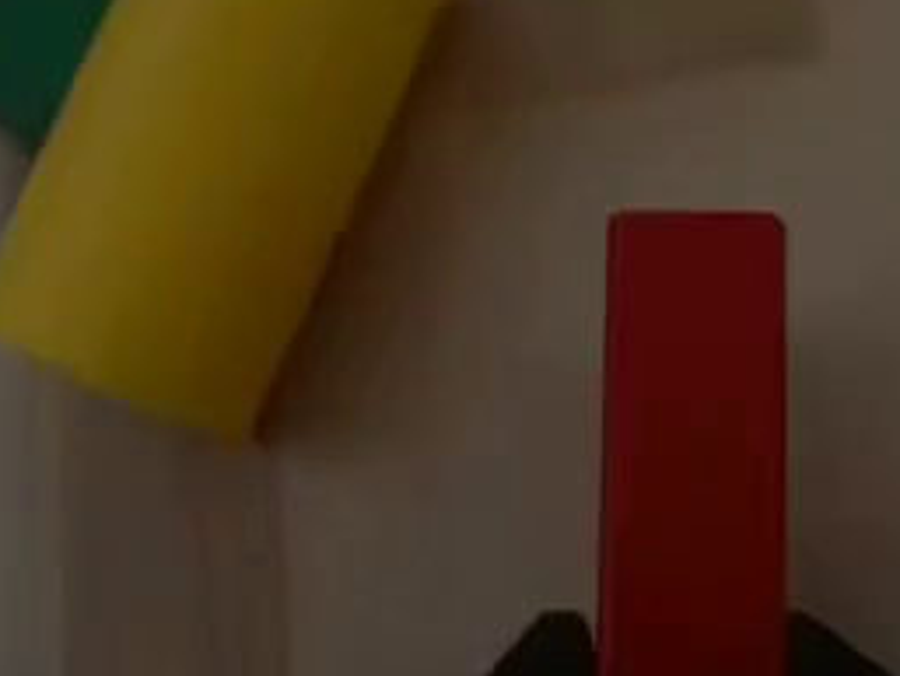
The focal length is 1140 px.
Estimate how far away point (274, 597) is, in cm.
12.4
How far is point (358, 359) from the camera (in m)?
0.126
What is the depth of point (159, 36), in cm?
10.5
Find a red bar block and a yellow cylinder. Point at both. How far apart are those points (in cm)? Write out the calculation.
Red bar block: pixel (691, 439), depth ≈ 8.7 cm
Yellow cylinder: pixel (215, 155), depth ≈ 10.9 cm
Gap in the image plane ≈ 5.2 cm
Depth gap = 10.9 - 8.7 = 2.2 cm
Straight-line distance = √(gap in the image plane² + depth gap²) = √(5.2² + 2.2²) = 5.6 cm
